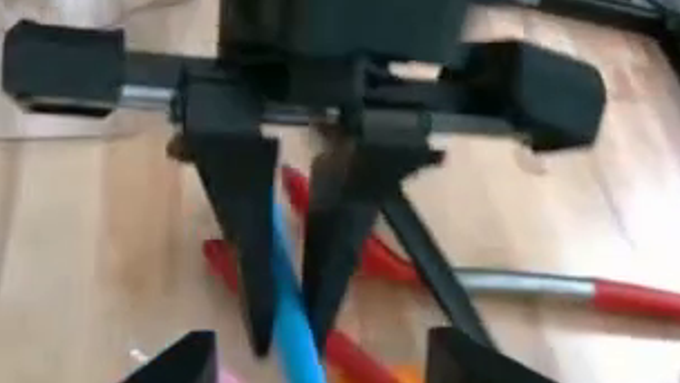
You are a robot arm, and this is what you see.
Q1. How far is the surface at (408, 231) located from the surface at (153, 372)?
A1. 0.344 m

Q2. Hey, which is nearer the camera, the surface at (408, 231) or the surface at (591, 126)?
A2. the surface at (591, 126)

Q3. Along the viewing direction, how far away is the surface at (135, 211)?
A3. 0.392 m

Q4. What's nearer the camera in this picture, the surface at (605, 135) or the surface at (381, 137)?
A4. the surface at (381, 137)

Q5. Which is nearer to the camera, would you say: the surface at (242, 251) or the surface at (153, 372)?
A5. the surface at (153, 372)

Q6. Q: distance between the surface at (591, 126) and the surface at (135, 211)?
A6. 0.246 m

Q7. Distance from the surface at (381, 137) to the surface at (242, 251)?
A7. 0.055 m

